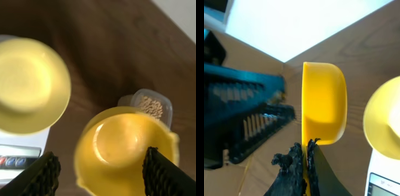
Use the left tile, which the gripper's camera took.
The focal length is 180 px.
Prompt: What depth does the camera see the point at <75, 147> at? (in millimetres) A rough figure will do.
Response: 370

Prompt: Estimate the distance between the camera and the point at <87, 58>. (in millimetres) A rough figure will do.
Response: 375

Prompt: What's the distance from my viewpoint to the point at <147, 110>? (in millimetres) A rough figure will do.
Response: 440

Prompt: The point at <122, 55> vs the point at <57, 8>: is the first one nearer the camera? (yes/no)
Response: no

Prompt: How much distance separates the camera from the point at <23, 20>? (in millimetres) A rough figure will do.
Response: 290

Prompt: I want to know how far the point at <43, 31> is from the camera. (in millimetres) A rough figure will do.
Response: 312

